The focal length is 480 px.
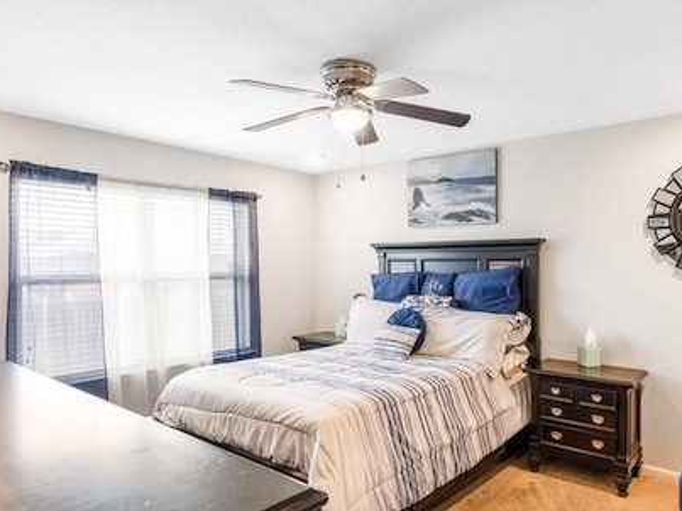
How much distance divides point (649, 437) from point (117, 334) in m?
4.06

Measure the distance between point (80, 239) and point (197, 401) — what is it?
1.88 meters

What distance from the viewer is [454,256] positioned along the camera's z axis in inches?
161

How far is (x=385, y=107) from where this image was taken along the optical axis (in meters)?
2.51

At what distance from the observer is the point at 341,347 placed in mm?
3824

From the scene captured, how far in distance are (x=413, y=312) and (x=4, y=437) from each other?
262 centimetres

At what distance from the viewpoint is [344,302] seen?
5.18 metres

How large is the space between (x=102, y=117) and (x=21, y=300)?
1359 mm

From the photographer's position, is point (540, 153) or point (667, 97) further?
point (540, 153)

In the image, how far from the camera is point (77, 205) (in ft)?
12.9

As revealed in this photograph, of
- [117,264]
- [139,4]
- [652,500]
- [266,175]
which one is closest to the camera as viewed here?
[139,4]

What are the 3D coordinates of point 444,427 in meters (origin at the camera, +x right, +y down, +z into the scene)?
(0.59, 0.98, 2.64)

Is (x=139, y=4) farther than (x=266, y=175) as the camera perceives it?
No

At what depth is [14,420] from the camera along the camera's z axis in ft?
4.96

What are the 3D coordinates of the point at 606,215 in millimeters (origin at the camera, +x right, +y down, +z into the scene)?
(1950, -293, 3297)

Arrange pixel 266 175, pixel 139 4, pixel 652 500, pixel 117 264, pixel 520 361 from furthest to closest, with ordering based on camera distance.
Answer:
pixel 266 175 → pixel 117 264 → pixel 520 361 → pixel 652 500 → pixel 139 4

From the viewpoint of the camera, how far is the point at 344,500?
2.06 meters

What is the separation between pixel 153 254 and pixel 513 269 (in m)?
2.95

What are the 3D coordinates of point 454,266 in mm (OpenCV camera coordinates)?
(1001, 99, 4093)

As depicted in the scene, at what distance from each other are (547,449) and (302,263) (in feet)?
10.4

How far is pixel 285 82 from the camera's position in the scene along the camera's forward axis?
112 inches

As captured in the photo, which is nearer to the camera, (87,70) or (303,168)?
(87,70)

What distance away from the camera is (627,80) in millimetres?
2517
